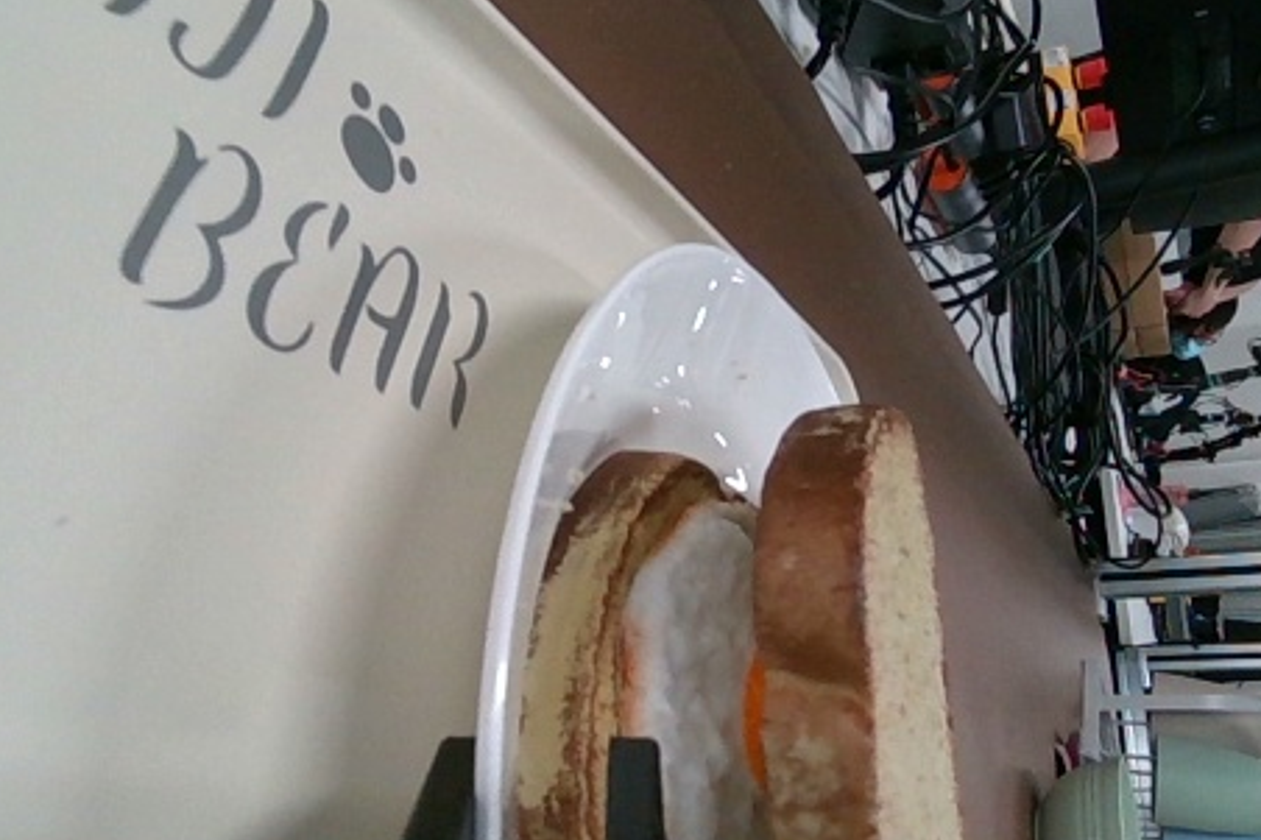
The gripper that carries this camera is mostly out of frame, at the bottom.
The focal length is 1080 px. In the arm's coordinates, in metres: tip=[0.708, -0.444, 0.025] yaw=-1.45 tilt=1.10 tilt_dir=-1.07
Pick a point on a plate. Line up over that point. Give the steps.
Plate: pixel (693, 364)
Going straight down, the gripper lands at: (548, 800)
Error right in the image ≈ 0.085 m
Error up in the image ≈ 0.090 m
Image right, in the arm's axes = (cos(yaw), sin(yaw)) = (cos(-1.45), sin(-1.45)) = (0.121, -0.993)
Image up, in the arm's axes = (-sin(yaw), cos(yaw)) = (0.993, 0.121)
Move = error right · image right + error up · image up = 0.085 · (0.121, -0.993) + 0.090 · (0.993, 0.121) = (0.100, -0.074) m
Goal = tip + move = (0.708, -0.444) + (0.100, -0.074) = (0.808, -0.518) m
Distance to move = √(0.100² + (-0.074)²) = 0.124 m
Lined up already (within 0.02 m)? 0.124 ≥ 0.02, so no
